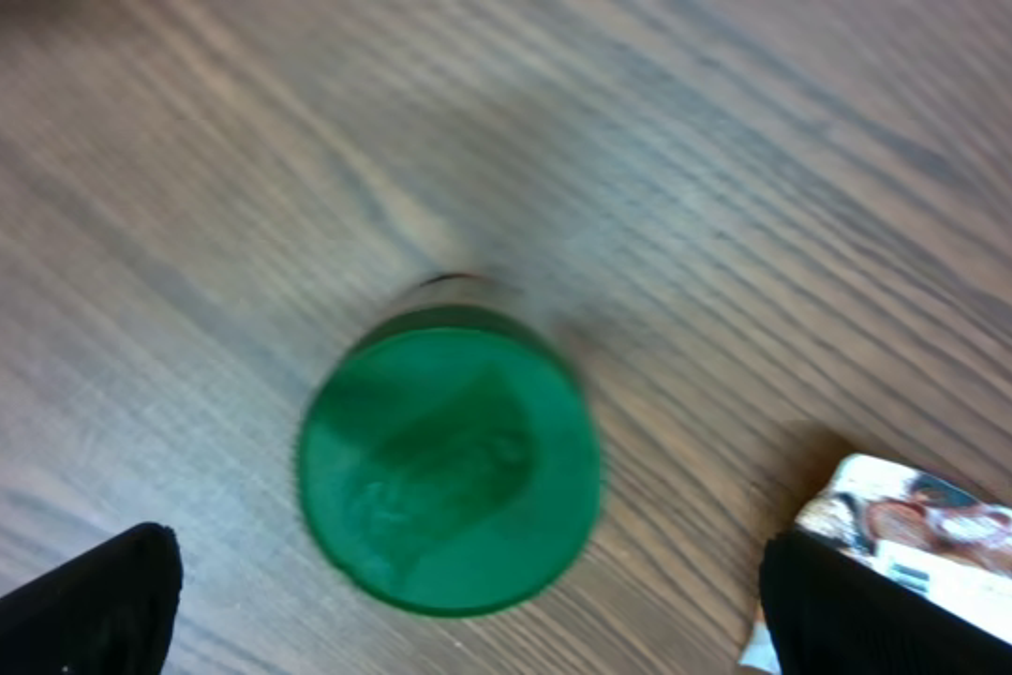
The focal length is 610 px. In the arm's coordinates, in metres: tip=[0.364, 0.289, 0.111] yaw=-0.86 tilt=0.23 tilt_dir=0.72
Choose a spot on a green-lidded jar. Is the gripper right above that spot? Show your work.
Green-lidded jar: pixel (448, 447)
Spot straight below the gripper: (474, 481)
Gap right in the picture: about -0.005 m
Gap up in the picture: about 0.007 m
Picture right, in the arm's axes = (cos(yaw), sin(yaw)) = (cos(-0.86), sin(-0.86)) = (0.652, -0.758)
Picture up, in the arm's axes = (-sin(yaw), cos(yaw)) = (0.758, 0.652)
Move = gap right * picture right + gap up * picture up = -0.005 * (0.652, -0.758) + 0.007 * (0.758, 0.652) = (0.002, 0.008) m
Target = tip + move = (0.364, 0.289) + (0.002, 0.008) = (0.366, 0.297) m
Length of the move = sqrt(0.002^2 + 0.008^2) = 0.008 m
Lined up (within 0.02 m)? 0.008 < 0.02, so yes
